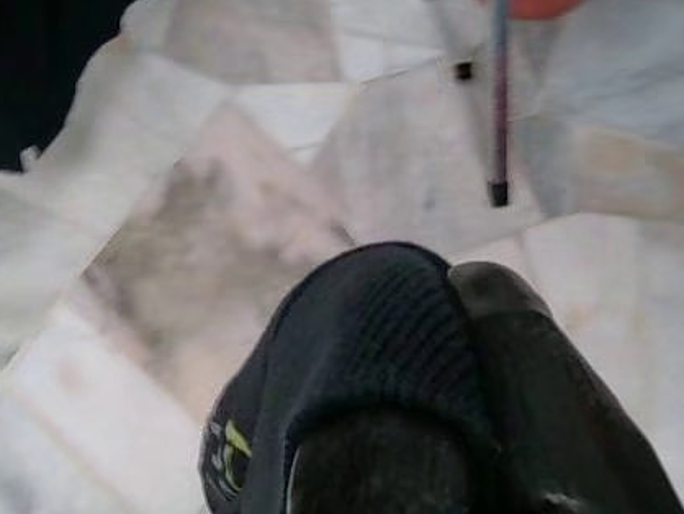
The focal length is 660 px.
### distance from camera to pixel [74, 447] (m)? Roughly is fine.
0.72 metres

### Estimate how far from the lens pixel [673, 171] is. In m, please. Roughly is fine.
0.87 metres

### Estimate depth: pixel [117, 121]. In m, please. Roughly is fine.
0.94 metres

